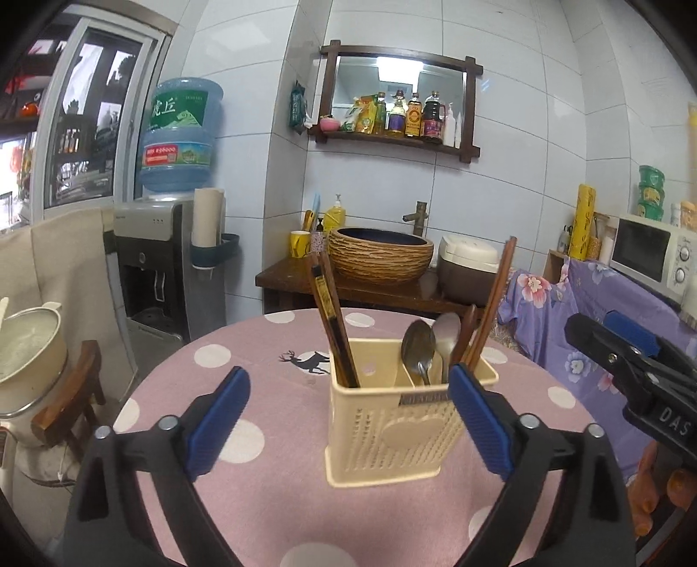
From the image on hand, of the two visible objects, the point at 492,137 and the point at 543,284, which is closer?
the point at 543,284

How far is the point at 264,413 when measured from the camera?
321mm

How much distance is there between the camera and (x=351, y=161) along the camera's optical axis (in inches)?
43.67

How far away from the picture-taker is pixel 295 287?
83.8 centimetres

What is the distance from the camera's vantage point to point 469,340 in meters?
0.243

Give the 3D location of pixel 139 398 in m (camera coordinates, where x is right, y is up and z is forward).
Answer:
(-0.308, -0.155, 0.279)

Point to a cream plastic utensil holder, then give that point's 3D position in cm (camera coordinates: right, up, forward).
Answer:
(388, 419), at (3.1, -9.9, 19.1)

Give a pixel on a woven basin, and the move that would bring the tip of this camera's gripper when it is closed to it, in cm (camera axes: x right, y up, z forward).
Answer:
(379, 257), offset (9.3, 14.0, 67.6)

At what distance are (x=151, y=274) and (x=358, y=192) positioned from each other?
91.1 centimetres

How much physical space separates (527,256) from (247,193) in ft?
4.251

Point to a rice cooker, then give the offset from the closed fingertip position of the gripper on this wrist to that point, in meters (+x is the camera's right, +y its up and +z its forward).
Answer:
[466, 271], offset (0.342, 0.097, 0.593)

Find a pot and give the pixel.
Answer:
(26, 345)

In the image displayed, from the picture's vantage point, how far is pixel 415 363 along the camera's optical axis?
0.794 ft

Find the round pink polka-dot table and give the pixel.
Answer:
[270, 489]

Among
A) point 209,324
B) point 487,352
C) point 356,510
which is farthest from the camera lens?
point 209,324

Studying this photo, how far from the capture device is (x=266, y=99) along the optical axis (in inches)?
27.42

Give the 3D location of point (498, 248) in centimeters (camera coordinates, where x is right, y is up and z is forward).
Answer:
(72.5, 21.5, 114.3)

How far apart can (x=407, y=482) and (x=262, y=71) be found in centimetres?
113.0

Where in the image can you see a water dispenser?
(170, 262)

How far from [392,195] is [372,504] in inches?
45.19

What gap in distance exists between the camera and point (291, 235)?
1.098 m

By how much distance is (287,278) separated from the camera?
85.4 cm

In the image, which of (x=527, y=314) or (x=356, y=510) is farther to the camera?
(x=527, y=314)
